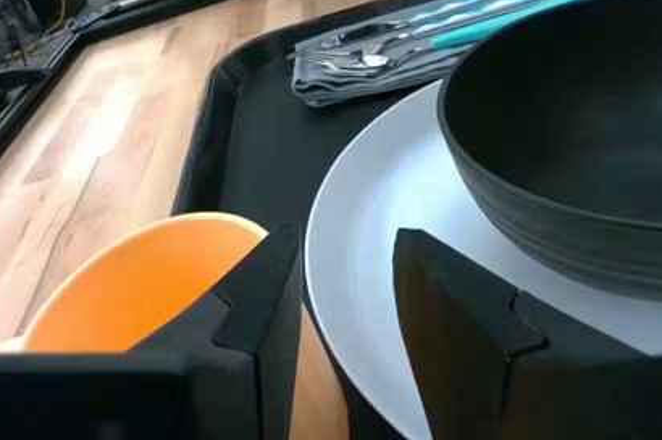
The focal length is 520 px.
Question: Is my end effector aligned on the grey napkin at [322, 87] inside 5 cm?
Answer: yes

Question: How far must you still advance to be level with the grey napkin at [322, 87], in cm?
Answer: 29.2

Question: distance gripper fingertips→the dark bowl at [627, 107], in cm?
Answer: 21.3

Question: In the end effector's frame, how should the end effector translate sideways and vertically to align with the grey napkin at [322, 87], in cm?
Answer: 0.5 to the right, then 3.2 down

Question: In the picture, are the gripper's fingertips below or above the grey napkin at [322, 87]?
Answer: below

